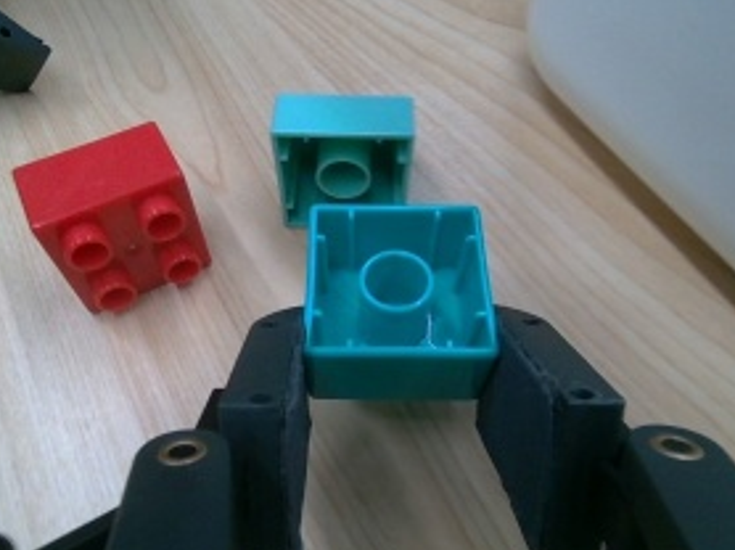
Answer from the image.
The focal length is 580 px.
When the red block at pixel (101, 191) and the teal block at pixel (400, 318) are compared by distance to the camera, the closer is the teal block.
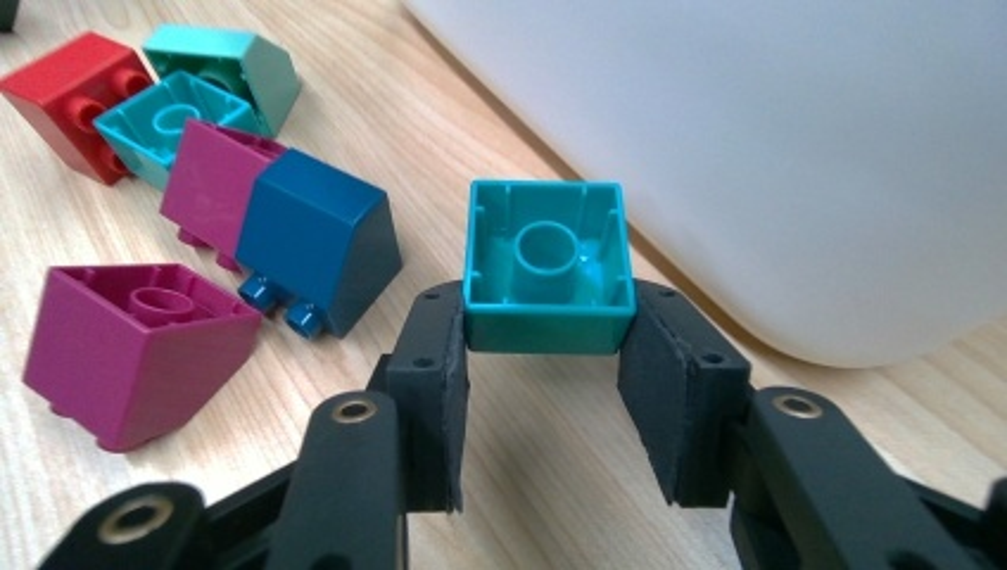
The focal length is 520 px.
When the dark blue block at pixel (317, 245) and the red block at pixel (86, 77) are compared by distance to the camera, the closer is the dark blue block.
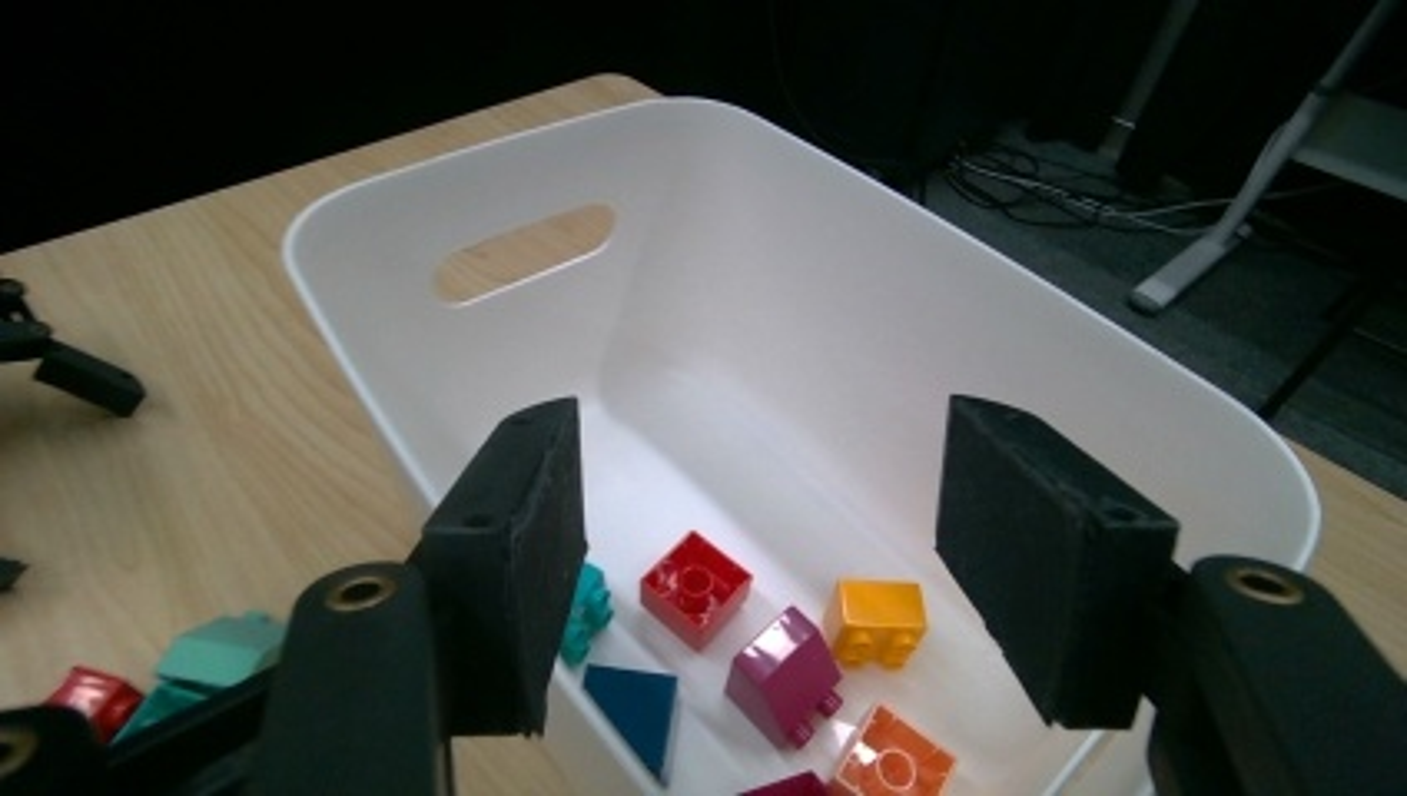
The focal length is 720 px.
When the red block at pixel (695, 585) and the white bin at pixel (768, 330) are compared by distance to the camera, the closer is the red block.
